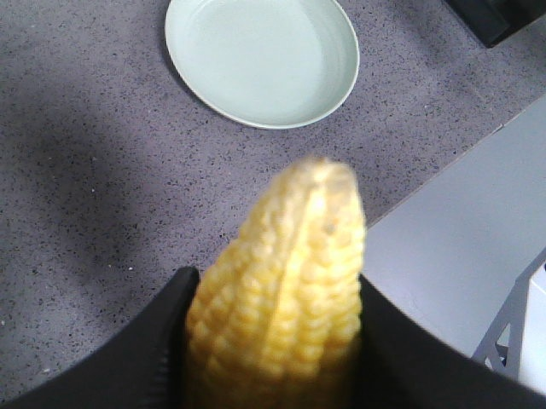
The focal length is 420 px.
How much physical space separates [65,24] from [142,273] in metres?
0.251

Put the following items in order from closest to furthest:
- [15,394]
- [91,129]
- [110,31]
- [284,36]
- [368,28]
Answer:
[15,394] → [91,129] → [110,31] → [284,36] → [368,28]

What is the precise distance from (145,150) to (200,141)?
0.165 ft

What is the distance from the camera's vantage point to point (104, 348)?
7.9cm

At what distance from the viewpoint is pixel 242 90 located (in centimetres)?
42.1

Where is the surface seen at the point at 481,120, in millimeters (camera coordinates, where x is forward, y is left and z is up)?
(489, -253, 72)

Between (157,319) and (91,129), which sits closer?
(157,319)

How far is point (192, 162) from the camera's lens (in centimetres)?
39.1

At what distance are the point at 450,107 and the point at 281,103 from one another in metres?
0.203

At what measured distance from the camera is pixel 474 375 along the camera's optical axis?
0.067m

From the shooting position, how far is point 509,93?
51.3 cm

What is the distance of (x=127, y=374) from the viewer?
6.9cm

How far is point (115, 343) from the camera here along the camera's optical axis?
0.080 metres

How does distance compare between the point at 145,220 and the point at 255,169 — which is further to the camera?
the point at 255,169

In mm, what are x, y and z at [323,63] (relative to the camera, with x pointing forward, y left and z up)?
(455, -67, 129)

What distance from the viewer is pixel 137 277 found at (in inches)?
13.65

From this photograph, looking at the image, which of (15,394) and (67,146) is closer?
(15,394)

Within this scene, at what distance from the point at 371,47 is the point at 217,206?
0.872ft

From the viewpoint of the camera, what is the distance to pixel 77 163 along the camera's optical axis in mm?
367

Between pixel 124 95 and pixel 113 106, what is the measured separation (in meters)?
0.016

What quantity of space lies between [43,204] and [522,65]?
22.16 inches

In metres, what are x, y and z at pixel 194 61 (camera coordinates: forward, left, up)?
(0.414, 0.066, 0.119)

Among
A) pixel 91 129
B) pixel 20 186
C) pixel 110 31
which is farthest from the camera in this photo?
pixel 110 31
